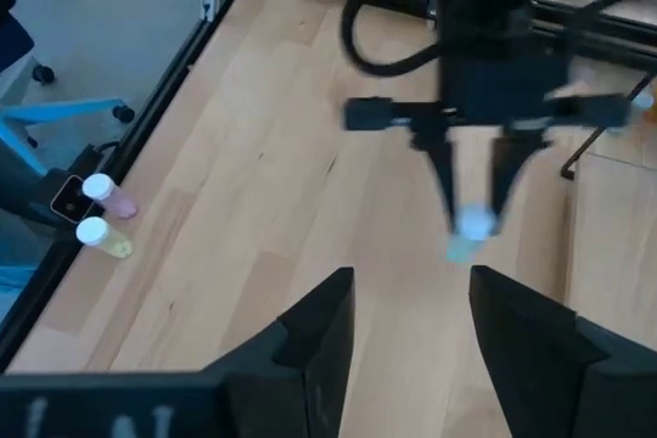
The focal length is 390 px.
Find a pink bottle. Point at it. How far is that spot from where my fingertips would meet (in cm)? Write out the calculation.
Where the fingertips would meet: pixel (415, 279), depth ≈ 10.9 cm
Pink bottle: pixel (101, 189), depth ≈ 39.4 cm
Ahead = object depth − fingertip depth = 39.4 − 10.9 = 28.5 cm
Right of the fingertips ≈ -29.0 cm
Down from the fingertips ≈ -4.2 cm
Distance = √(ahead² + right² + down²) = √(28.5² + (-29.0)² + (-4.2)²) = 40.9 cm
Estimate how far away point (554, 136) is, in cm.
51.5
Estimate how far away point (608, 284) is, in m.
0.391
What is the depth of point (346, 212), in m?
0.461
